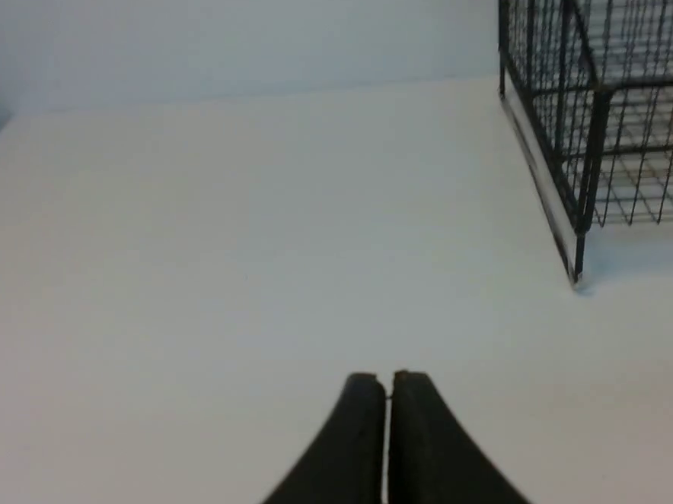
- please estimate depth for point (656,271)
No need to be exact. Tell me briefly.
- Close to 15 inches.
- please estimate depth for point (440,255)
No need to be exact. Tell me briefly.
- Close to 16 inches.
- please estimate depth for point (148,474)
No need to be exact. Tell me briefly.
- Close to 12 inches.
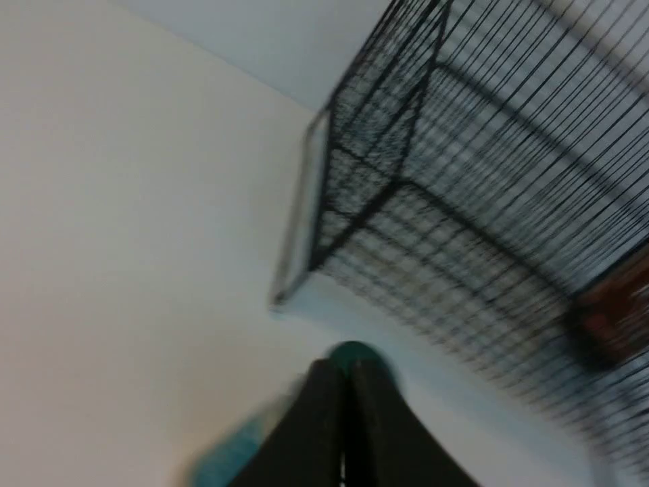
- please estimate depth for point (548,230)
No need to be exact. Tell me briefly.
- Close to 26 inches.
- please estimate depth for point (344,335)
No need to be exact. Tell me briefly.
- Close to 17 inches.
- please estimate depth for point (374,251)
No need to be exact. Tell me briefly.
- Close to 21 inches.
